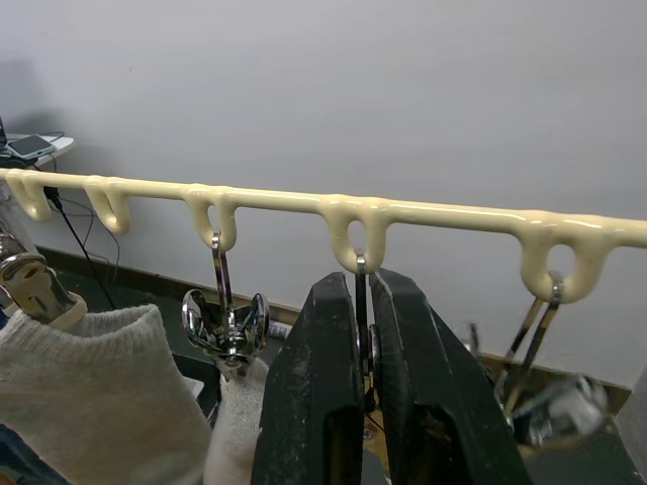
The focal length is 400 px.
* **point x=540, y=217 vs point x=209, y=226 closest:** Point x=540, y=217.
* **sensor-to-point x=384, y=211 distance:** 0.103 m.
* **depth of point x=321, y=358:** 0.067 m.
* **est. distance point x=326, y=201 to point x=209, y=226:** 0.043 m.
* **point x=438, y=324 vs point x=326, y=201 farther:** Point x=326, y=201.
* **d(point x=384, y=211, point x=321, y=358):** 0.048 m.
* **distance between point x=557, y=235 and point x=540, y=217:** 0.006 m.
* **point x=557, y=235 depth (from camera):** 0.093 m.
